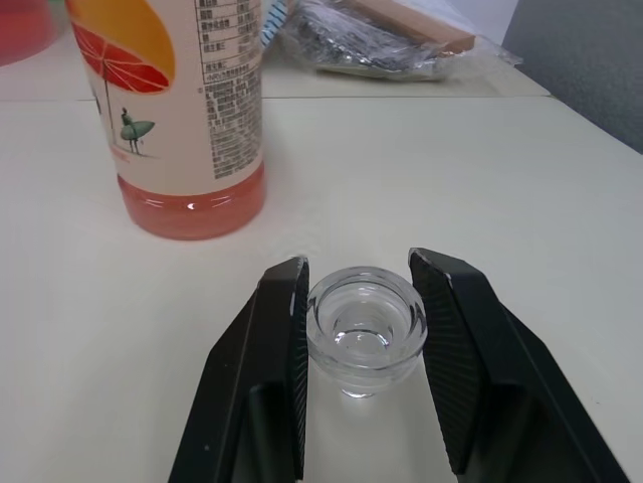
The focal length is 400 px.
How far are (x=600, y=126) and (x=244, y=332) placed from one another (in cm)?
38.5

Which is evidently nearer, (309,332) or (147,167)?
(309,332)

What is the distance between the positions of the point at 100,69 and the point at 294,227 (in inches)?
3.54

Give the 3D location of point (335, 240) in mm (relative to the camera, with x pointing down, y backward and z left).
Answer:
(2, -169, -6)

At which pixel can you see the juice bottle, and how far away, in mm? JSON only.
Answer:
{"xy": [186, 112], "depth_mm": 130}

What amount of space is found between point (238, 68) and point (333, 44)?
0.18 meters

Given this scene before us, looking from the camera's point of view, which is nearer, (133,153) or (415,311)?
(415,311)

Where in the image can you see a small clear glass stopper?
(364, 326)

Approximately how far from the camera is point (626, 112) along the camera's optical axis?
1.044 ft

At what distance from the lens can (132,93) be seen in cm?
12.4

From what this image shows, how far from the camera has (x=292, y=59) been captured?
299 millimetres

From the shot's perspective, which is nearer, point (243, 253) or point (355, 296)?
point (355, 296)

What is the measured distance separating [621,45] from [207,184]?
37.2cm

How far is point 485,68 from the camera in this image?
33.9 cm

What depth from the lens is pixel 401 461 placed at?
10.1cm

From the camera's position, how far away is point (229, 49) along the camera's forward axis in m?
0.12

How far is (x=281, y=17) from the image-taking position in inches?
10.66

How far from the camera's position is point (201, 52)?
0.12 meters

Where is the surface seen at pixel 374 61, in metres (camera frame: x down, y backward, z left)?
(-0.128, -0.289, -0.038)
